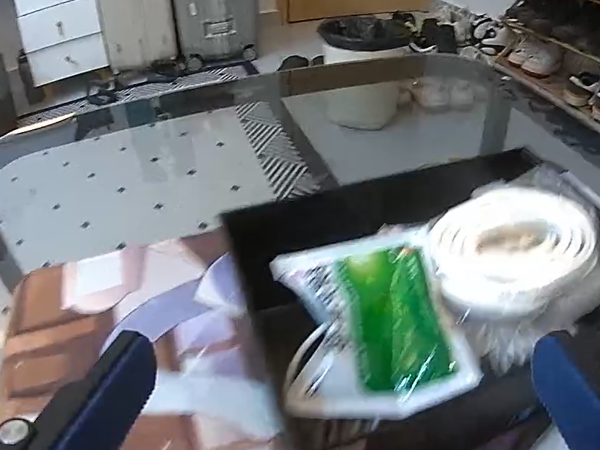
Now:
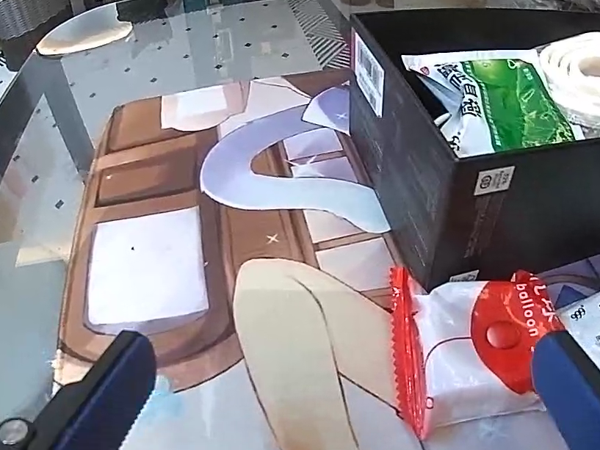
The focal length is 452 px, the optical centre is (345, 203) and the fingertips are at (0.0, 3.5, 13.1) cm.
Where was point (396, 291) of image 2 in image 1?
out of view
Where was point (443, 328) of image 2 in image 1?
out of view
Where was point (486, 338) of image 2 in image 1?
out of view
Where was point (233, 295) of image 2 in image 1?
out of view
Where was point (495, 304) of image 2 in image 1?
out of view
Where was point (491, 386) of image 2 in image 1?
out of view
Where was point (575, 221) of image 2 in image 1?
[465, 424]
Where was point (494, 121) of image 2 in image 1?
[366, 344]
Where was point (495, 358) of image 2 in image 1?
out of view
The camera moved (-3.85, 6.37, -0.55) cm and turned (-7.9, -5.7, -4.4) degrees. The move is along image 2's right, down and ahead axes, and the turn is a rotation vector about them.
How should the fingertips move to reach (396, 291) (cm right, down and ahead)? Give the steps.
Match in image 1: out of view, so can't triangulate
Depth: about 15.8 cm
Right of the camera = (x - centre x) * depth / focal length = (396 - 345) * 15.8 / 452 = 1.8 cm
Down from the camera = (y - centre y) * depth / focal length = (291 - 203) * 15.8 / 452 = 3.1 cm
Offset = (right, down, depth) - fingertips = (1.8, 3.1, 15.8) - (0.0, 3.5, 13.1) = (1.8, -0.4, 2.7) cm
Between the fingers? no
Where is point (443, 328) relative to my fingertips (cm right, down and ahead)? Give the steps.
Match in image 1: out of view, so can't triangulate
Depth: about 14.2 cm
Right of the camera: about 3.2 cm
Down from the camera: about 4.1 cm
Offset = (right, down, depth) - fingertips = (3.2, 4.1, 14.2) - (0.0, 3.5, 13.1) = (3.2, 0.6, 1.1) cm
Between the fingers? maybe
